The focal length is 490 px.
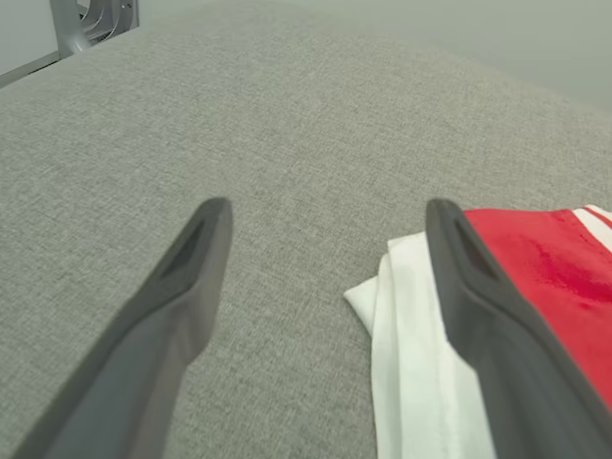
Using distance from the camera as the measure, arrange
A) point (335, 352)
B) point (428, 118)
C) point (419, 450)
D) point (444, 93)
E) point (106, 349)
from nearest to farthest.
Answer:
point (106, 349) < point (419, 450) < point (335, 352) < point (428, 118) < point (444, 93)

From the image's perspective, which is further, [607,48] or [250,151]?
[607,48]

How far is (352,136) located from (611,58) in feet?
1.768

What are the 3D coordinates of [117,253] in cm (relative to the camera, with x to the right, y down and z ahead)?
(-7.6, 0.9, 19.9)

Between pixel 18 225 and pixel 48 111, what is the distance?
89 mm

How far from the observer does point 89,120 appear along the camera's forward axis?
25.9 cm

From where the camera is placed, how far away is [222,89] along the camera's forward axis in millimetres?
292

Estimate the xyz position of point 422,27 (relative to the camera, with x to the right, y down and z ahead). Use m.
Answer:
(0.172, -0.298, 0.691)

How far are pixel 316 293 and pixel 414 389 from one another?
5.3cm

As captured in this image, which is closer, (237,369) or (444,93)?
(237,369)

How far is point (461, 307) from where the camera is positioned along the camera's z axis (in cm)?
8.3

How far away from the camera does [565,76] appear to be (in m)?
0.653

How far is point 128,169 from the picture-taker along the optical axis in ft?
0.766

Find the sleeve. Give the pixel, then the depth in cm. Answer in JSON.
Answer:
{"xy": [419, 401], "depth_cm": 16.3}

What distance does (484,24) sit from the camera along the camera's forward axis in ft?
2.148

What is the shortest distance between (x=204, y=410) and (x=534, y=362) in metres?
0.122

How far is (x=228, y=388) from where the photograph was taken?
0.170 m

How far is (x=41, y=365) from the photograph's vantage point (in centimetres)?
16.7
